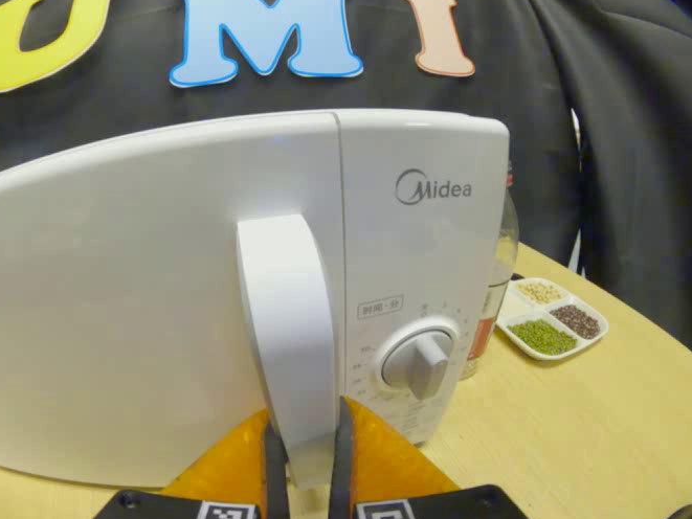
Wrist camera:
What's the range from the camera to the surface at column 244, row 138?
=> I'd estimate 3.6 inches.
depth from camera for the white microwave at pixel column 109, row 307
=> About 3.8 inches from the camera.
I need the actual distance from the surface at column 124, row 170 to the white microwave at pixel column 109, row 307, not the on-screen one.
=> They're about 2.2 inches apart.
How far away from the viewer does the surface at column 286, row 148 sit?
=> Its depth is about 3.8 inches.
